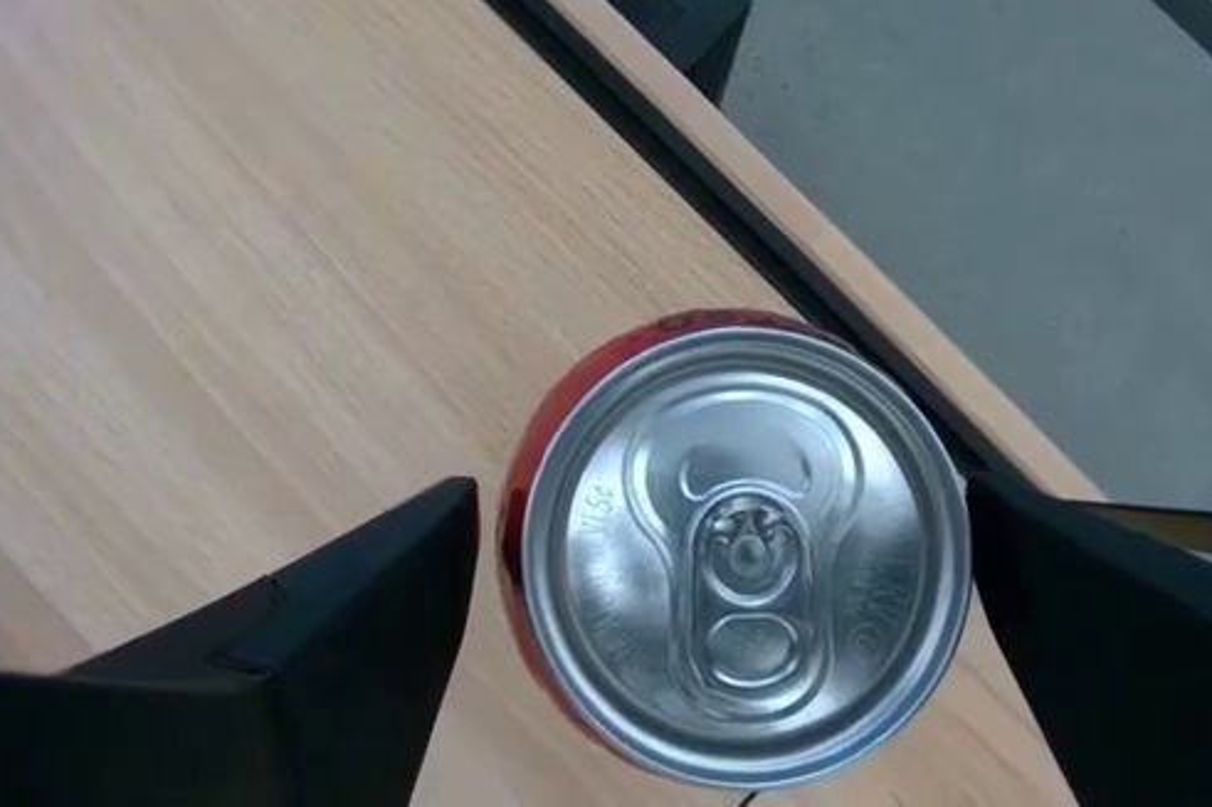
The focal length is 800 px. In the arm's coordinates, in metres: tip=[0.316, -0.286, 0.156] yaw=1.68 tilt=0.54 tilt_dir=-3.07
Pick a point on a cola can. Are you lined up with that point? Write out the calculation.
Cola can: at (736, 534)
Going straight down, the gripper lands at: (732, 503)
Offset right in the image ≈ 0.000 m
Offset up in the image ≈ -0.004 m
Image right, in the arm's axes = (cos(yaw), sin(yaw)) = (cos(1.68), sin(1.68)) = (-0.109, 0.994)
Image up, in the arm's axes = (-sin(yaw), cos(yaw)) = (-0.994, -0.109)
Move = offset right × image right + offset up × image up = 0.000 × (-0.109, 0.994) + (-0.004) × (-0.994, -0.109) = (0.004, 0.000) m
New position = tip + move = (0.316, -0.286) + (0.004, 0.000) = (0.320, -0.286) m
Length of the move = √(0.004² + 0.000²) = 0.004 m
Lined up (within 0.02 m)? 0.004 < 0.02, so yes
